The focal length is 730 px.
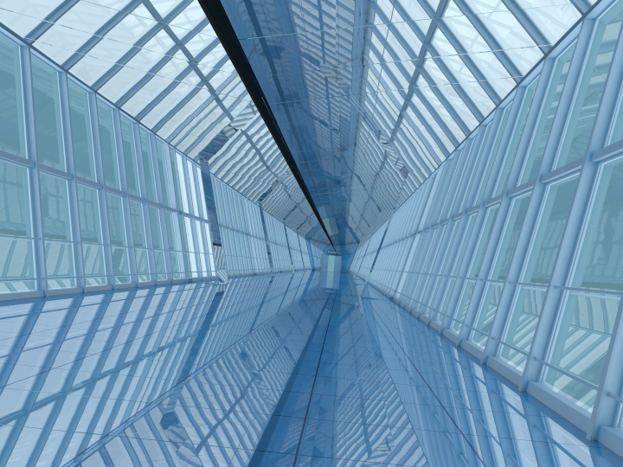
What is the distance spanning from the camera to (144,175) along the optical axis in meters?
21.8

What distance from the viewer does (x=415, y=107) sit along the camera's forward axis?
48.2 feet

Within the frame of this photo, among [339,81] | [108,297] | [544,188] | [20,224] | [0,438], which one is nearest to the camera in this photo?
[0,438]

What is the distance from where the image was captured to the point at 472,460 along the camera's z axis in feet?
14.9

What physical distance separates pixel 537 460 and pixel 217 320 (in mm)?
7852

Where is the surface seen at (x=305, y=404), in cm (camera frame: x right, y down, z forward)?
(-4, 115, 576)

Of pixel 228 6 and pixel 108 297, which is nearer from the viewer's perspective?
pixel 228 6

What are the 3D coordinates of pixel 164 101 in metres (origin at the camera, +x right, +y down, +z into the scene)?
(-3.24, -2.83, 16.08)

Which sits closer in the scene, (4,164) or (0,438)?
(0,438)

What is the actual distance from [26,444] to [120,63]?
10.0 metres

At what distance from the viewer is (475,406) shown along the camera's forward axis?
248 inches

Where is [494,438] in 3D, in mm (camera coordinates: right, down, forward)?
(1170, 1244, 5196)

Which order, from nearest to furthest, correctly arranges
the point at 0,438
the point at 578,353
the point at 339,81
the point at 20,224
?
the point at 0,438
the point at 339,81
the point at 578,353
the point at 20,224

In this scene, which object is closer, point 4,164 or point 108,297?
point 108,297

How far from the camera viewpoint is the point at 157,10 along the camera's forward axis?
8.58 metres

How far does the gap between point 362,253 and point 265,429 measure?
195 ft

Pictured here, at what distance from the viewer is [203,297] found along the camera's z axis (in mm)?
17598

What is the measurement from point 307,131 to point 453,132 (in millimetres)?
4375

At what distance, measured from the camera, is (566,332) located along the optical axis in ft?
74.0

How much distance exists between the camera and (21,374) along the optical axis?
591 cm

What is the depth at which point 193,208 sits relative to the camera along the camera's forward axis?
26.3 metres

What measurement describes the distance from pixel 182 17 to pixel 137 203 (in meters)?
28.0

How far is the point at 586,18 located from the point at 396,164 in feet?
46.9
